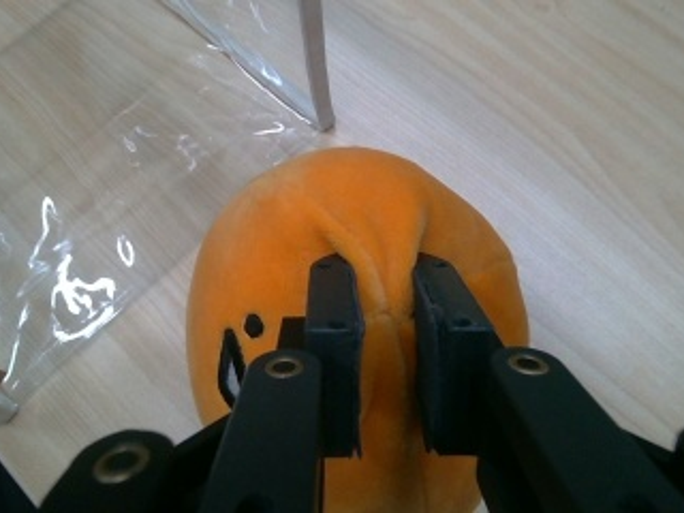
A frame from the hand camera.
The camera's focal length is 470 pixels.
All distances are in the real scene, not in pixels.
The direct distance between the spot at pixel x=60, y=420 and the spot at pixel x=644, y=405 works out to thirty-one centimetres.
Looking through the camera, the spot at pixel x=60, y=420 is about twenty-four centimetres away.
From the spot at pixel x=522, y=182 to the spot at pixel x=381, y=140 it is nine centimetres.
